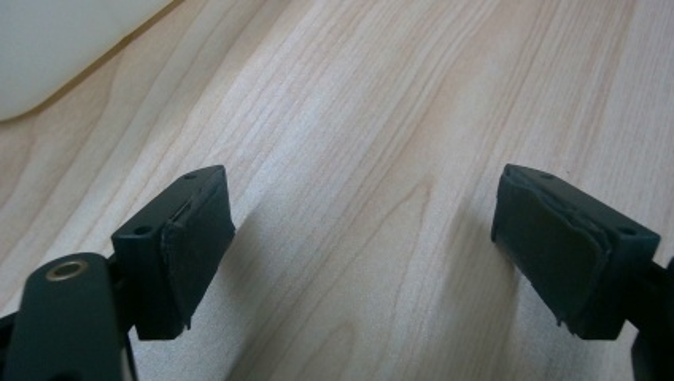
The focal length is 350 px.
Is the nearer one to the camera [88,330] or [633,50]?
[88,330]

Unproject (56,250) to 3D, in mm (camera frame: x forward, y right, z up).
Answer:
(103, -85, -18)

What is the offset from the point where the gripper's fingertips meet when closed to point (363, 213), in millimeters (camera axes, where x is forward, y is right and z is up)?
(-6, -2, -5)

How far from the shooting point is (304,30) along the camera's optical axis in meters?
0.138

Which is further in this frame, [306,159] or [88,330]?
[306,159]

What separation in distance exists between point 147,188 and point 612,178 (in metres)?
0.149

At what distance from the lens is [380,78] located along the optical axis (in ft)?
0.419

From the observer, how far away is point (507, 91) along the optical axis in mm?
124

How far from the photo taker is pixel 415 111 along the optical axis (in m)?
0.121

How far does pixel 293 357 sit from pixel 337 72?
9.7cm

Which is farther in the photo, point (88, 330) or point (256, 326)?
point (256, 326)

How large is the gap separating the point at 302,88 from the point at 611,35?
0.122 meters

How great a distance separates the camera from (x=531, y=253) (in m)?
0.079

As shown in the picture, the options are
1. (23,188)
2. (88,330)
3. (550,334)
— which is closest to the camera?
(88,330)

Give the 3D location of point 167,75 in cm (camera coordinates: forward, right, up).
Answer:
(13.0, -6.4, 4.4)

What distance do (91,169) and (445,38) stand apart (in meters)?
0.137

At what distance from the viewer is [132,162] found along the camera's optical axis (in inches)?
4.53

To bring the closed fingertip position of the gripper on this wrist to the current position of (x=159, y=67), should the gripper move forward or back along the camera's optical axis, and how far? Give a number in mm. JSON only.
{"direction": "forward", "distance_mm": 20}

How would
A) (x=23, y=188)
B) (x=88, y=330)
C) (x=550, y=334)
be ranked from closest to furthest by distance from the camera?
1. (x=88, y=330)
2. (x=550, y=334)
3. (x=23, y=188)

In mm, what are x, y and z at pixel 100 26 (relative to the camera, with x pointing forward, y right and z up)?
(124, -85, 60)

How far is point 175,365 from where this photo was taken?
0.295 feet

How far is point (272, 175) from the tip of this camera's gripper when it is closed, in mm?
32

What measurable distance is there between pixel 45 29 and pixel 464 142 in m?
0.141

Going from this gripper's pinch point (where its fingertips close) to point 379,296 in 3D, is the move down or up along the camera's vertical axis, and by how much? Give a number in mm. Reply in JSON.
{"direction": "down", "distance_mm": 27}

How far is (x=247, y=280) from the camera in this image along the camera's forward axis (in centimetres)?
9.9

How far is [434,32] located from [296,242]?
9.9 centimetres

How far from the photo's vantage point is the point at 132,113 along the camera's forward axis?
123 mm
